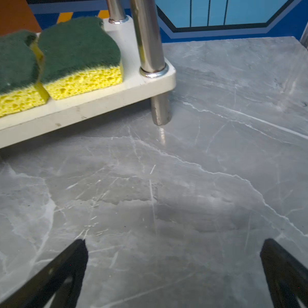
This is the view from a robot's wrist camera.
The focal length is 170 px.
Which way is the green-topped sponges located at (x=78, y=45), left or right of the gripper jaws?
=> Left
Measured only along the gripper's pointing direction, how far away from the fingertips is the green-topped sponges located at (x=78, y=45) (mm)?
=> 122 mm
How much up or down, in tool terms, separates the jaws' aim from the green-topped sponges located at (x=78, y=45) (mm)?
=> Up by 98 mm
